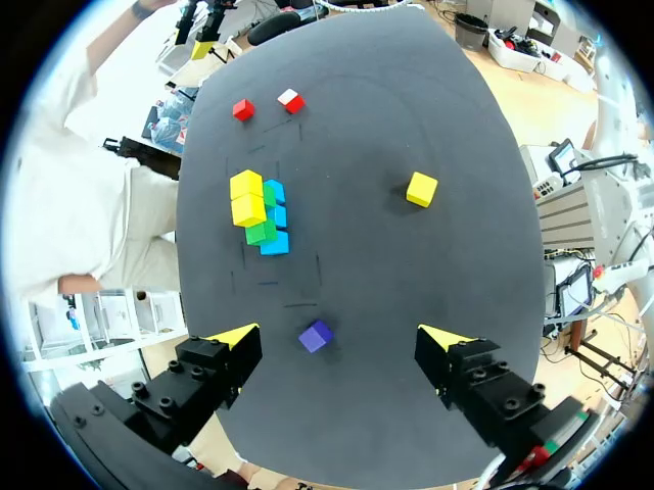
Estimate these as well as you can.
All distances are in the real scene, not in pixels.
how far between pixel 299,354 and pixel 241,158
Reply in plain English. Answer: Measured point to point, pixel 299,354 and pixel 241,158 are 35cm apart.
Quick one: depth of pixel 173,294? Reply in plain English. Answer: The image puts pixel 173,294 at a depth of 123cm.
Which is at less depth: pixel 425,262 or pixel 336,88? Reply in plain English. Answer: Comparing pixel 425,262 with pixel 336,88, the nearer to the camera is pixel 425,262.
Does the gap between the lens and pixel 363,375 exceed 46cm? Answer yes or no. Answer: No
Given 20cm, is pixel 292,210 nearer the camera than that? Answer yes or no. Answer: No
